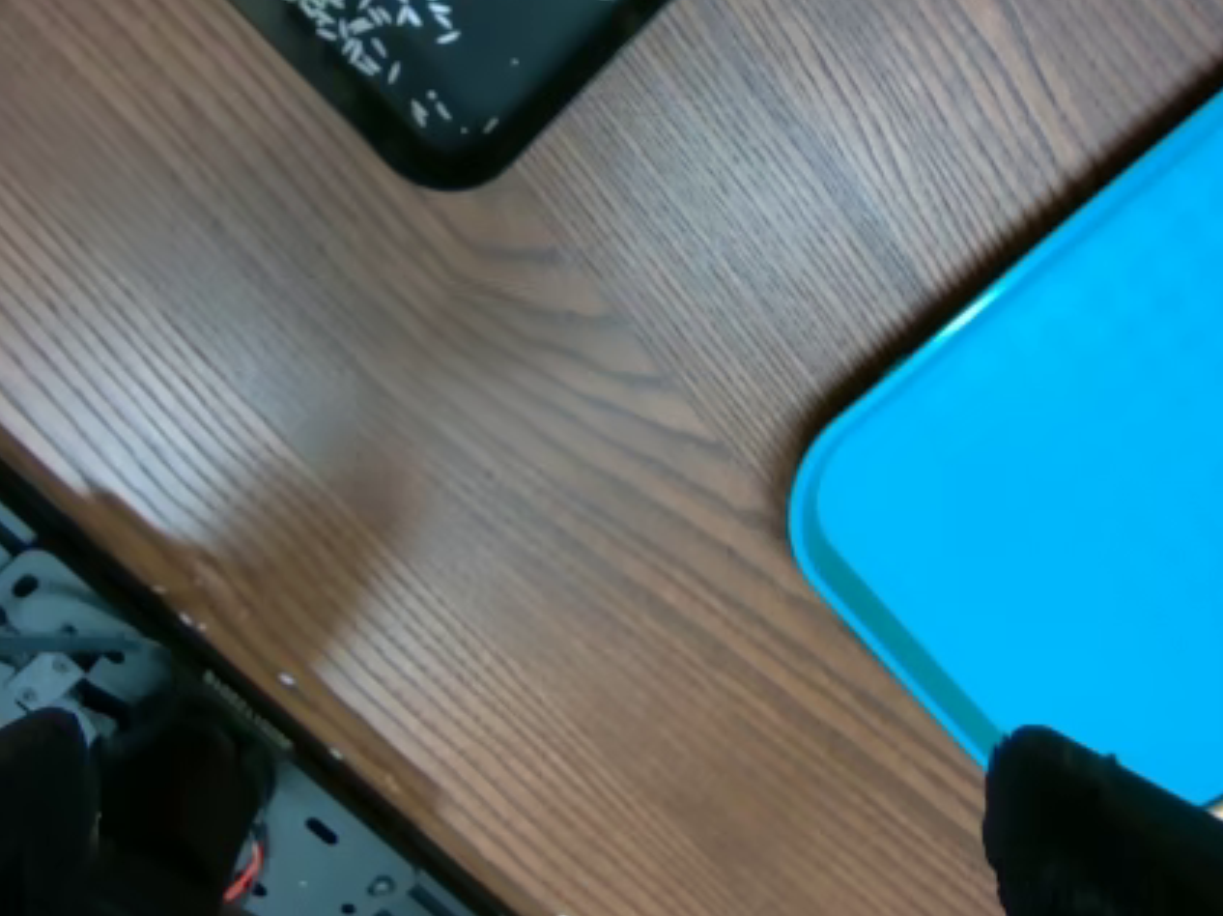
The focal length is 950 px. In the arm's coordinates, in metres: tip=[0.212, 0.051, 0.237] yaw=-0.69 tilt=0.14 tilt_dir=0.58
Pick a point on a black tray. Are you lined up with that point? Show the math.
Black tray: at (537, 24)
Spot straight below the gripper: (516, 303)
Gap right in the image ≈ 0.007 m
Gap up in the image ≈ 0.092 m
Image right, in the arm's axes = (cos(yaw), sin(yaw)) = (cos(-0.69), sin(-0.69)) = (0.771, -0.637)
Image up, in the arm's axes = (-sin(yaw), cos(yaw)) = (0.637, 0.771)
Move = gap right × image right + gap up × image up = 0.007 × (0.771, -0.637) + 0.092 × (0.637, 0.771) = (0.064, 0.066) m
New position = tip + move = (0.212, 0.051) + (0.064, 0.066) = (0.276, 0.117) m
Distance to move = √(0.064² + 0.066²) = 0.092 m
Lined up (within 0.02 m)? 0.092 ≥ 0.02, so no
